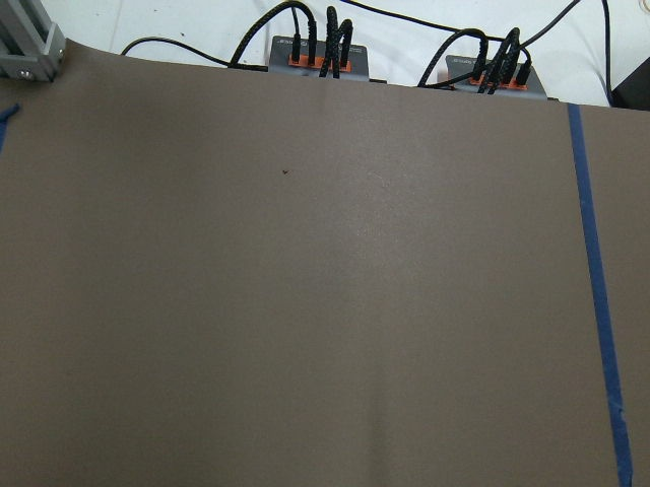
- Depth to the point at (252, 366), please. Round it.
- Close to 0.27 m.
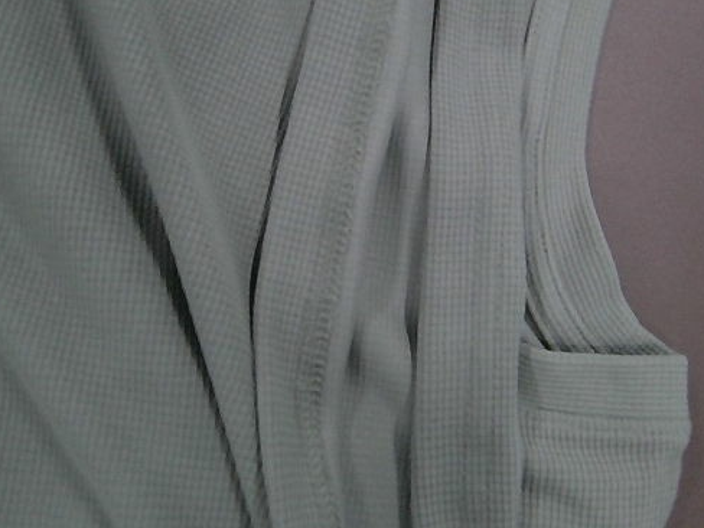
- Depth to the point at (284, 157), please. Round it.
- Close to 0.18 m.
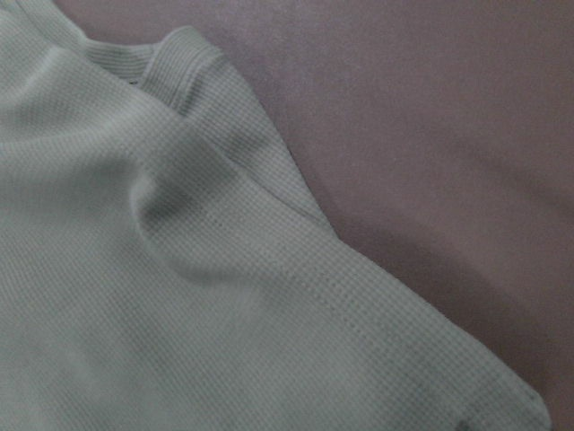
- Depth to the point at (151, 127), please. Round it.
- Close to 0.16 m.
